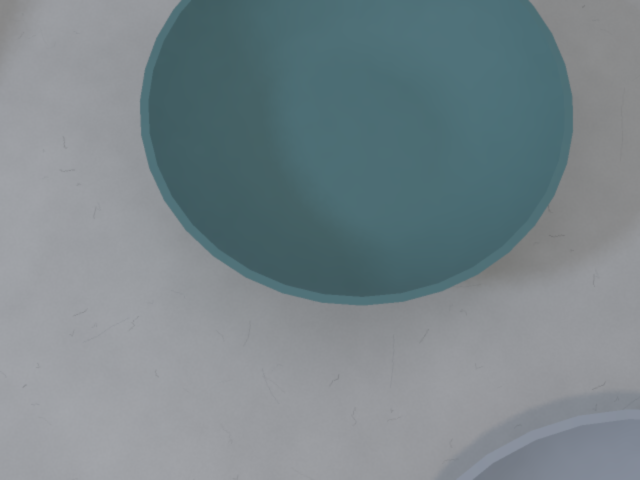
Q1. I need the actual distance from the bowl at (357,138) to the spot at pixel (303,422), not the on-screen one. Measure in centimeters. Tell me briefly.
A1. Approximately 11.0 cm.

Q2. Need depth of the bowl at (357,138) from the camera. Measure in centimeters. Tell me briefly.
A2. About 38.4 cm.

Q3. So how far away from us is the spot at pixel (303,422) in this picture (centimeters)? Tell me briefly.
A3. Approximately 34.8 cm.

